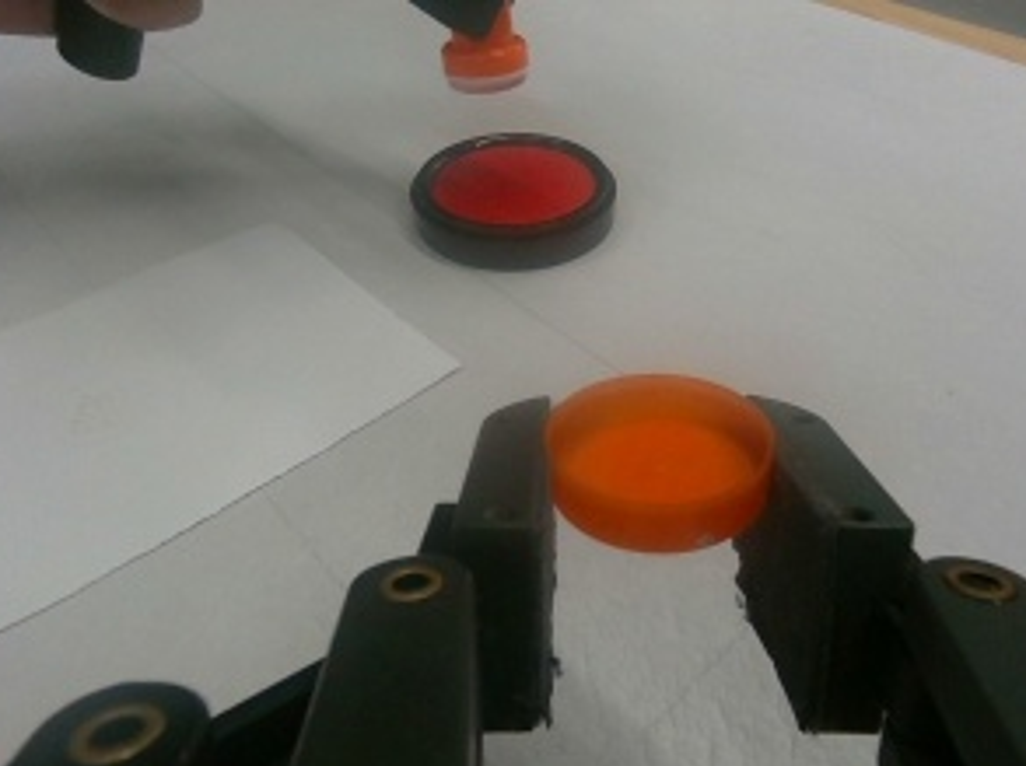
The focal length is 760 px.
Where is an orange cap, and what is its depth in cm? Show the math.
Pixel: (484, 61)
Edge pixels: (445, 72), (523, 40)
Size in the image = √((523 - 445)² + (72 - 40)²) = 84 px
True size ≈ 2.5 cm
Depth = focal length · true size / size in the image = 760 · 2.5 / 84 = 22.6 cm
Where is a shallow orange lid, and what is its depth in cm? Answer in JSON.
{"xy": [660, 445], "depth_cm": 8.3}
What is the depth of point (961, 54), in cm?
36.6
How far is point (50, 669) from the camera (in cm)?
14.9
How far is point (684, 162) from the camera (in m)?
0.292
